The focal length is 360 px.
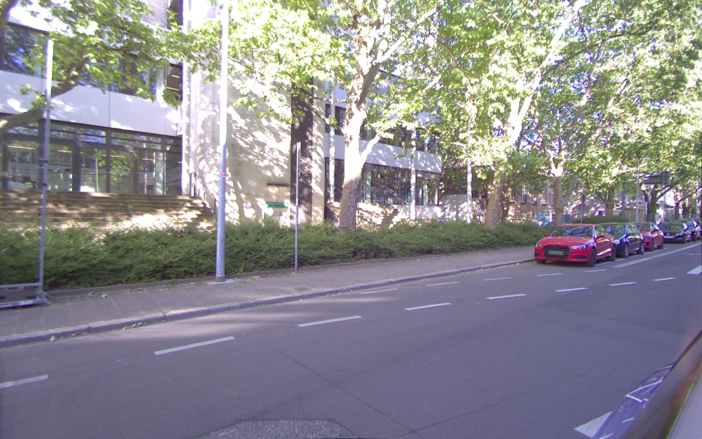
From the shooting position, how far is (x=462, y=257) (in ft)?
43.0

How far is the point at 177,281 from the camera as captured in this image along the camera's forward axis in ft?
24.8

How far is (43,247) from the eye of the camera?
5880 mm

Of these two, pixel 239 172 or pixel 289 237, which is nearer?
pixel 289 237

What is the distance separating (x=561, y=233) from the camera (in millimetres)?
13342

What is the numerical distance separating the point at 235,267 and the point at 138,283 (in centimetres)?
206

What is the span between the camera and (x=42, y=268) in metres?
6.27

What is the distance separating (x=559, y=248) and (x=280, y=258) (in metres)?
9.41

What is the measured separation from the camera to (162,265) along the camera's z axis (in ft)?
24.6

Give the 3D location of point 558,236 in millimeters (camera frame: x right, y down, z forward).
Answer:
(7461, 729, 12795)

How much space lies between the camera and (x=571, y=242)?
12090 mm

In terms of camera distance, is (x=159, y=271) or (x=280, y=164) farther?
(x=280, y=164)

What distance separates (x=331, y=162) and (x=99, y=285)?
51.6ft

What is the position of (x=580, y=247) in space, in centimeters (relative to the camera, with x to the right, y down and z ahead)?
(769, 101, 1193)

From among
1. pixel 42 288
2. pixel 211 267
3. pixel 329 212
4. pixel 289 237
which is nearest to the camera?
pixel 42 288

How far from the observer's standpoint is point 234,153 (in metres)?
16.7

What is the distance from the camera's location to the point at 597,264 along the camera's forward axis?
39.9 feet

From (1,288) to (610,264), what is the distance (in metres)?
15.7

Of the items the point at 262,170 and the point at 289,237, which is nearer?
the point at 289,237

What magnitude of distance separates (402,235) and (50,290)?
33.4 ft

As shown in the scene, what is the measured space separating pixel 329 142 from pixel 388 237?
1079cm

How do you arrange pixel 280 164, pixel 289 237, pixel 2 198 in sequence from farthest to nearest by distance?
pixel 280 164 → pixel 2 198 → pixel 289 237

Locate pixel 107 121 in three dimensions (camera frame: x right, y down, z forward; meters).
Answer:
(-11.56, -4.36, 17.57)
